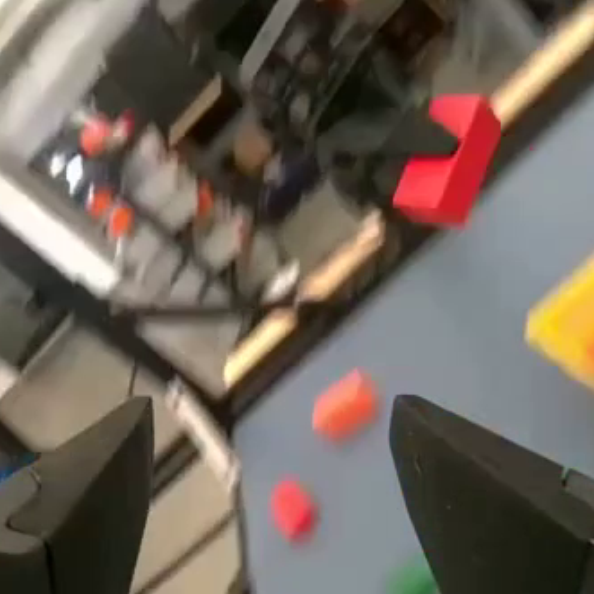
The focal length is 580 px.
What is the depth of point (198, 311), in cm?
74.4
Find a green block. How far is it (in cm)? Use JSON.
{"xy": [411, 585], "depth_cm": 40.6}
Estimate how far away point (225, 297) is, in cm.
285.8
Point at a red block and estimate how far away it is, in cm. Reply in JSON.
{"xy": [438, 187], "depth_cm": 29.3}
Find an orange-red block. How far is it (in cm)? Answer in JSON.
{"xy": [347, 402], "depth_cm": 58.7}
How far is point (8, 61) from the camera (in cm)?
458.4
